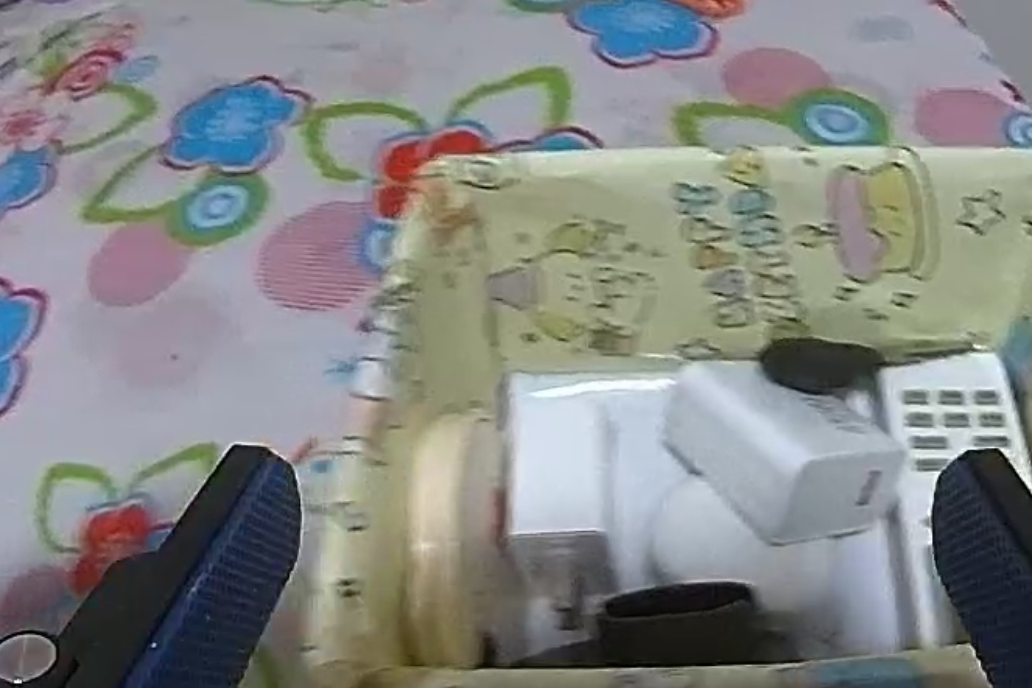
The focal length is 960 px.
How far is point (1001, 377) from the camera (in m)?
0.28
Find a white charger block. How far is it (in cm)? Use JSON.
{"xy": [786, 456], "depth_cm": 23.6}
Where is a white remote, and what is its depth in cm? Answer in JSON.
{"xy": [950, 411], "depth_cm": 27.4}
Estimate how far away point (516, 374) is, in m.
0.31
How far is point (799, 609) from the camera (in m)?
0.24
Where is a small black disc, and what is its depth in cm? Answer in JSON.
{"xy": [814, 363], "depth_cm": 28.1}
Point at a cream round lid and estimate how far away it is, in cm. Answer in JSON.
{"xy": [442, 534], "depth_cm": 20.2}
